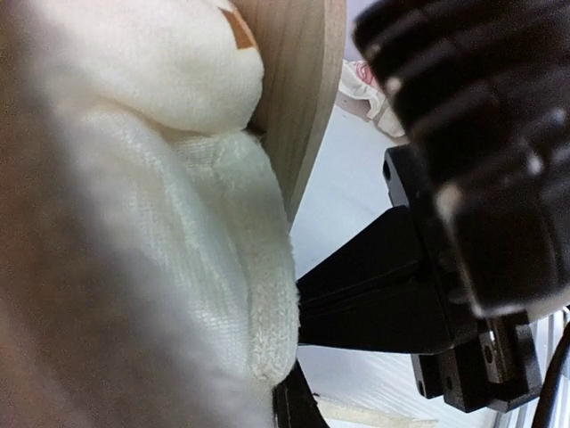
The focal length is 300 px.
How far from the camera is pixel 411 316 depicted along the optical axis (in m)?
0.078

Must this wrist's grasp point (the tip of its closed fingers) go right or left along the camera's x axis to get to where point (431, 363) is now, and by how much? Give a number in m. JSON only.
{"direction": "right", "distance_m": 0.064}

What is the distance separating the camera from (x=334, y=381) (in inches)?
6.28

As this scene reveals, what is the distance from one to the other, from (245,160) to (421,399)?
192 mm

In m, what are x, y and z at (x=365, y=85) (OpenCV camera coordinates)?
(0.113, -0.159, 0.355)

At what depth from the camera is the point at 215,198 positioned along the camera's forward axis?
62 millimetres

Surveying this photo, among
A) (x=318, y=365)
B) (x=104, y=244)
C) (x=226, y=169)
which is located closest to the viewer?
(x=104, y=244)

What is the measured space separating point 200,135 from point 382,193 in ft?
0.804

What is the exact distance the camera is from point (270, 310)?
62 mm

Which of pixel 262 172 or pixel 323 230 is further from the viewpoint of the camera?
pixel 323 230

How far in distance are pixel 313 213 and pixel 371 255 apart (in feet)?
0.504

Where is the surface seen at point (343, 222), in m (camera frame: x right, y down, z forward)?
(0.054, 0.010, 0.243)

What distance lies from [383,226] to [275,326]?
0.050 meters

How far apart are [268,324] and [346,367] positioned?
13.5 centimetres

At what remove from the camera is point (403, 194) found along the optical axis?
0.096 meters

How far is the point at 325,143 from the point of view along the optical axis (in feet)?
1.024

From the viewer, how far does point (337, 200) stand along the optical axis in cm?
25.9

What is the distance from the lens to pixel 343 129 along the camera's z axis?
339mm

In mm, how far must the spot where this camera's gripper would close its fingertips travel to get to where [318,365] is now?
86

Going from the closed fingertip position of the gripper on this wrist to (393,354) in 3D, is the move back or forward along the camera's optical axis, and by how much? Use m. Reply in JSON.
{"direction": "forward", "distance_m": 0.083}

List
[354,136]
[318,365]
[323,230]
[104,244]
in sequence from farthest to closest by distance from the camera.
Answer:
[354,136] > [323,230] > [318,365] > [104,244]

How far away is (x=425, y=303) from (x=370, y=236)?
28mm

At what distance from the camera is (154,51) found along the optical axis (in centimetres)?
4.5

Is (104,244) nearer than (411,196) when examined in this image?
Yes

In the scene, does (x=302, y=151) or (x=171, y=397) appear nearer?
(x=171, y=397)

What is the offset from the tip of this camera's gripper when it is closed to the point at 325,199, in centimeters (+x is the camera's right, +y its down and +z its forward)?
(4.2, -6.2, 16.4)

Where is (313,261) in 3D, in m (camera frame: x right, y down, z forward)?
(0.026, 0.037, 0.213)
